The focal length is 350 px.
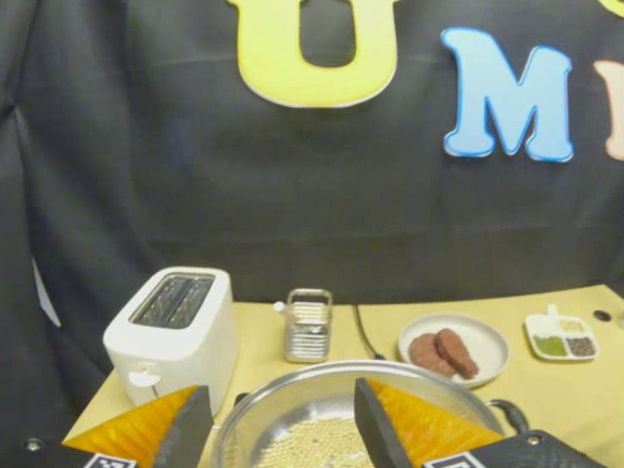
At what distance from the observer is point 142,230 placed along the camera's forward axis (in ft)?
2.26

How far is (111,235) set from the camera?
0.69 m

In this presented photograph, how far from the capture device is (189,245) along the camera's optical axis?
708 millimetres

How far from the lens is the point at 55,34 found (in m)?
0.50

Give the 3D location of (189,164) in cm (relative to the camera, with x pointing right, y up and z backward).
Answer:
(-24.4, 15.9, -64.4)

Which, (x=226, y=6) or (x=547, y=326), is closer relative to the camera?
(x=226, y=6)

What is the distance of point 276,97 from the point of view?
0.61 m

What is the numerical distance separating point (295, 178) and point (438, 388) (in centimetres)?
49.8

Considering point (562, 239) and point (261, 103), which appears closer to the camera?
point (261, 103)

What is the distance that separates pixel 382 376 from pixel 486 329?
360mm

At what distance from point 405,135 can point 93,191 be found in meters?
0.68

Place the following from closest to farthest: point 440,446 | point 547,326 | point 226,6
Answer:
point 440,446, point 226,6, point 547,326

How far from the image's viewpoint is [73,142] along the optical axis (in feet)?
1.97

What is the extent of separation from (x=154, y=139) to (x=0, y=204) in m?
0.40

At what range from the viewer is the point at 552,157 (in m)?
0.67

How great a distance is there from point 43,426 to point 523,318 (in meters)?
1.21

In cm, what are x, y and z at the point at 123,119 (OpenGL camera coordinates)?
(-38.8, 27.1, -59.7)

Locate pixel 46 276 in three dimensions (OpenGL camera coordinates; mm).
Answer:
(-683, -134, -687)

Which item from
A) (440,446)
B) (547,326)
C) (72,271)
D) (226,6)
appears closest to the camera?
(440,446)

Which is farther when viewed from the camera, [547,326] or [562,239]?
[562,239]

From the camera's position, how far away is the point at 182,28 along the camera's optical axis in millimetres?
538

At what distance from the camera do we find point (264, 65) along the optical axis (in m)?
0.58

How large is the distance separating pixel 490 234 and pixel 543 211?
17.1 cm
